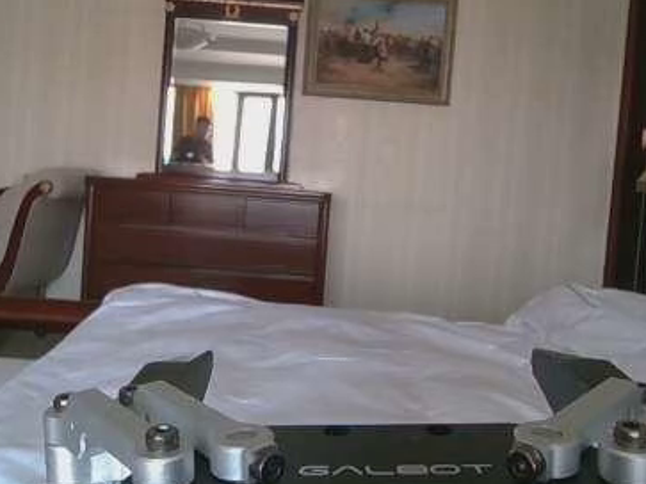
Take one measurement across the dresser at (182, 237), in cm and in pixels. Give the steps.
Physical size ≈ 111.6 cm
Edge pixels: (87, 236), (327, 240)
Size in the image = √((327 - 87)² + (240 - 236)²) = 240 px
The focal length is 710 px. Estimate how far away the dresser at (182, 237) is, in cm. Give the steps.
Depth = focal length × physical size / size in the image = 710 × 111.6 / 240 = 330.1 cm
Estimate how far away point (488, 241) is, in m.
3.80
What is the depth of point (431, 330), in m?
1.68
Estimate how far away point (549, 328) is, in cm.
173.7
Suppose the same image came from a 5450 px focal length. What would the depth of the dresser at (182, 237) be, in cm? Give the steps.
Depth = focal length × physical size / size in the image = 5450 × 111.6 / 240 = 2534.2 cm
